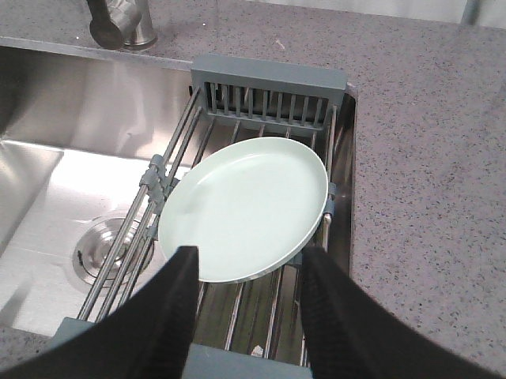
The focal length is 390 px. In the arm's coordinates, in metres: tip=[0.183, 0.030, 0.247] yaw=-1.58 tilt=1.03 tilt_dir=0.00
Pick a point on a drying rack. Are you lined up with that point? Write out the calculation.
Drying rack: at (241, 99)
Going straight down, the gripper lands at: (249, 374)
Offset right in the image ≈ -0.011 m
Offset up in the image ≈ 0.317 m
Image right, in the arm's axes = (cos(yaw), sin(yaw)) = (cos(-1.58), sin(-1.58)) = (-0.009, -1.000)
Image up, in the arm's axes = (-sin(yaw), cos(yaw)) = (1.000, -0.009)
Move = offset right × image right + offset up × image up = -0.011 × (-0.009, -1.000) + 0.317 × (1.000, -0.009) = (0.317, 0.008) m
New position = tip + move = (0.183, 0.030) + (0.317, 0.008) = (0.500, 0.038) m
Distance to move = √(0.317² + 0.008²) = 0.317 m
Lined up (within 0.02 m)? 0.317 ≥ 0.02, so no
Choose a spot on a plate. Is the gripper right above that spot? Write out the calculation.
Plate: at (248, 205)
Going straight down, the gripper lands at: (249, 374)
Offset right in the image ≈ -0.001 m
Offset up in the image ≈ 0.160 m
Image right, in the arm's axes = (cos(yaw), sin(yaw)) = (cos(-1.58), sin(-1.58)) = (-0.009, -1.000)
Image up, in the arm's axes = (-sin(yaw), cos(yaw)) = (1.000, -0.009)
Move = offset right × image right + offset up × image up = -0.001 × (-0.009, -1.000) + 0.160 × (1.000, -0.009) = (0.160, 0.000) m
New position = tip + move = (0.183, 0.030) + (0.160, 0.000) = (0.343, 0.030) m
Distance to move = √(0.160² + 0.000²) = 0.160 m
Lined up (within 0.02 m)? 0.160 ≥ 0.02, so no
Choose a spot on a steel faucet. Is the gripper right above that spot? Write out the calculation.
Steel faucet: at (120, 24)
Going straight down, the gripper lands at: (249, 374)
Offset right in the image ≈ -0.143 m
Offset up in the image ≈ 0.343 m
Image right, in the arm's axes = (cos(yaw), sin(yaw)) = (cos(-1.58), sin(-1.58)) = (-0.009, -1.000)
Image up, in the arm's axes = (-sin(yaw), cos(yaw)) = (1.000, -0.009)
Move = offset right × image right + offset up × image up = -0.143 × (-0.009, -1.000) + 0.343 × (1.000, -0.009) = (0.344, 0.140) m
New position = tip + move = (0.183, 0.030) + (0.344, 0.140) = (0.527, 0.170) m
Distance to move = √(0.344² + 0.140²) = 0.371 m
Lined up (within 0.02 m)? 0.371 ≥ 0.02, so no
